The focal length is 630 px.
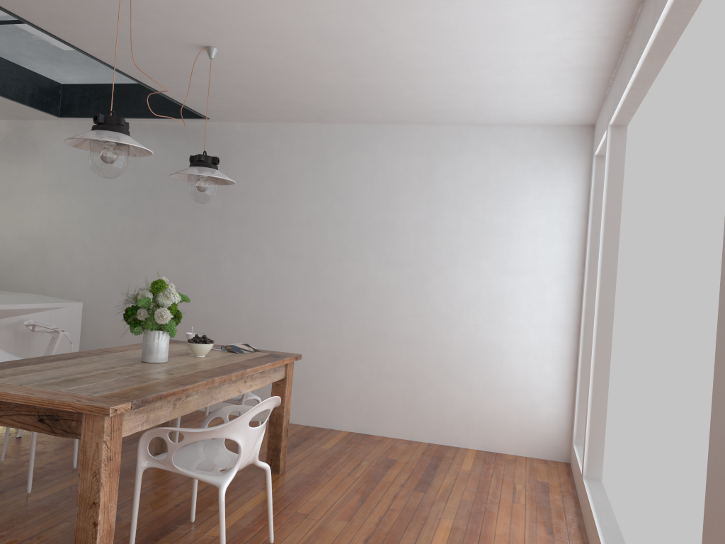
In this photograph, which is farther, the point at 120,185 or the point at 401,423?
the point at 120,185

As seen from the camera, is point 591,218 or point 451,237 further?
point 451,237

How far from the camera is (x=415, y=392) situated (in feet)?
16.2

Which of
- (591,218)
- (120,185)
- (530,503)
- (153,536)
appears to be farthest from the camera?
(120,185)

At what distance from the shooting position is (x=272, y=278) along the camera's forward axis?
5.29 m

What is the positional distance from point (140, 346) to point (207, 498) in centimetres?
102

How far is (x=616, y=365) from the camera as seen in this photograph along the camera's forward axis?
588 centimetres

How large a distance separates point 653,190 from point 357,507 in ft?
13.9

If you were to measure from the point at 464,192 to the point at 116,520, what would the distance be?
3.28 meters

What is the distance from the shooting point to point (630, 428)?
565 cm

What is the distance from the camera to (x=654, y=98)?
19.1ft

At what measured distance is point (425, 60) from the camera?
11.7 feet

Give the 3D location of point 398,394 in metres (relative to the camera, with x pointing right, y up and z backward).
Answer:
(0.28, -0.98, -4.99)

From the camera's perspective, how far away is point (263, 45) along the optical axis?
353 cm

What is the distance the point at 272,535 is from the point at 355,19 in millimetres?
2480

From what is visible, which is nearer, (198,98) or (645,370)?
(198,98)

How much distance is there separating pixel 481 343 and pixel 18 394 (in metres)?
3.35

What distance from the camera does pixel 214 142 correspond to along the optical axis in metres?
5.47

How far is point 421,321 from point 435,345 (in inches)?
8.6

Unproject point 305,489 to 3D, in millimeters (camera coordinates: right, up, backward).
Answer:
(-331, -1261, -3649)

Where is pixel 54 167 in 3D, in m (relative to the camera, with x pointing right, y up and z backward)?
(-2.89, 0.98, -5.89)

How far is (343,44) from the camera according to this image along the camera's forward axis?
341 cm

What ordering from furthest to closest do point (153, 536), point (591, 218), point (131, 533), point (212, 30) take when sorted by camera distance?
point (591, 218)
point (212, 30)
point (153, 536)
point (131, 533)
